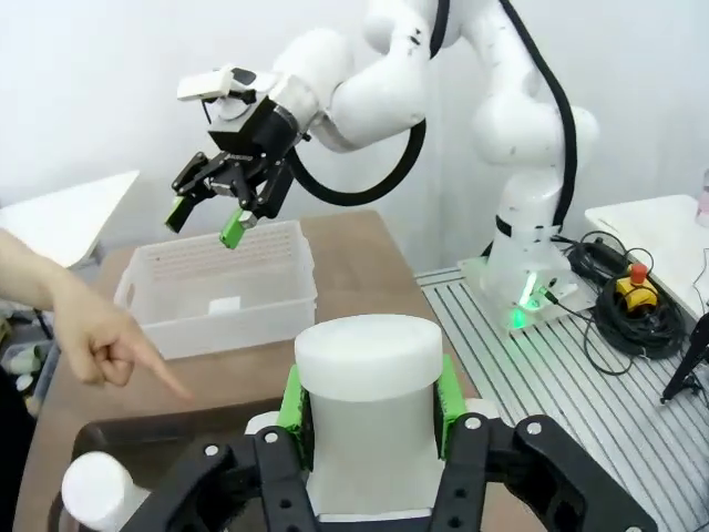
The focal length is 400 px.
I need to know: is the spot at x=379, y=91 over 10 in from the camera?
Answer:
Yes
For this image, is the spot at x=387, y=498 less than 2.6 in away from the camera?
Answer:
No
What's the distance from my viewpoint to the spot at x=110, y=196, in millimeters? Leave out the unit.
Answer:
1036
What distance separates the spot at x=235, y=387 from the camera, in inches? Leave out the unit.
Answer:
18.5
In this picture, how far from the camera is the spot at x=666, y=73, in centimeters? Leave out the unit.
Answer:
139.4
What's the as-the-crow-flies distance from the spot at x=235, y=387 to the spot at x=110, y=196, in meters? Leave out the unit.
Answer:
0.891
